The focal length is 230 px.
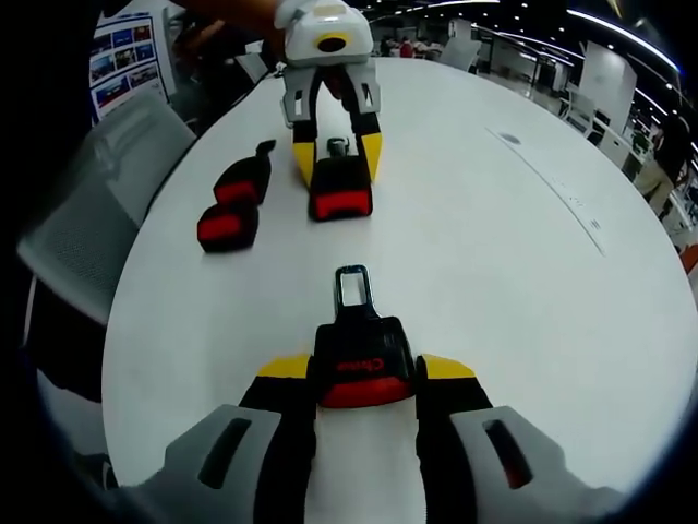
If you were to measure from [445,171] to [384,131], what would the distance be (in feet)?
0.421

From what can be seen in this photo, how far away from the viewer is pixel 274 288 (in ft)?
0.523

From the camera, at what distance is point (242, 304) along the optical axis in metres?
0.152

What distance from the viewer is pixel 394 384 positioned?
96 millimetres

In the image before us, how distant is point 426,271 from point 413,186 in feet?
0.335

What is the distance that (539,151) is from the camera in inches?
11.63

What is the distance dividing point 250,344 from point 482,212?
0.228m

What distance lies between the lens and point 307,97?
176 mm

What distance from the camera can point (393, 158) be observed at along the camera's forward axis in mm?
257

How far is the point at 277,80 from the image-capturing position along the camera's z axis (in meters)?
0.768

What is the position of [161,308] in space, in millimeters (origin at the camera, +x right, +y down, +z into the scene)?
(-173, 45, 149)

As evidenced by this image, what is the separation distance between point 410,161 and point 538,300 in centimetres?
20.4

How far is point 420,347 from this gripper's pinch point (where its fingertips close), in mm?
37

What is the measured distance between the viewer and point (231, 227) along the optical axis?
16.5 cm

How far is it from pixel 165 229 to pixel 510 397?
0.371 meters

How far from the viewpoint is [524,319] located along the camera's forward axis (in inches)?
5.23

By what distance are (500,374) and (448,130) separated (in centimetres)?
35.4

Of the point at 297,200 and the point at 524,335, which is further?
the point at 297,200

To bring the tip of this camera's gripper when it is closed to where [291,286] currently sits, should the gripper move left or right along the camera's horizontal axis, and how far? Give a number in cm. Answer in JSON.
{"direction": "left", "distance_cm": 5.0}

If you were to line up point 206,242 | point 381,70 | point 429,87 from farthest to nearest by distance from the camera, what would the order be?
point 381,70, point 429,87, point 206,242

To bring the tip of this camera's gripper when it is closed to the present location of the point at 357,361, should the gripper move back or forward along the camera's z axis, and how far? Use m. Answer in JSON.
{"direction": "back", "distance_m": 0.022}

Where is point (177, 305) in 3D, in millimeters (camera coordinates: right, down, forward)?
(-153, 41, 152)

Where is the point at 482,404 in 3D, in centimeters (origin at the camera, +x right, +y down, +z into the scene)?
(4.4, 5.0, 5.9)

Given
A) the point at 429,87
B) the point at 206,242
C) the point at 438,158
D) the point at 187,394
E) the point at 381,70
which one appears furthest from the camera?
the point at 381,70

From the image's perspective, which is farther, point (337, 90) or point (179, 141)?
point (179, 141)

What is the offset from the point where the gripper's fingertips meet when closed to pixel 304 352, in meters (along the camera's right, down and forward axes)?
(-0.035, -0.004, 0.007)

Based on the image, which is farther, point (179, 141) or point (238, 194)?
point (179, 141)
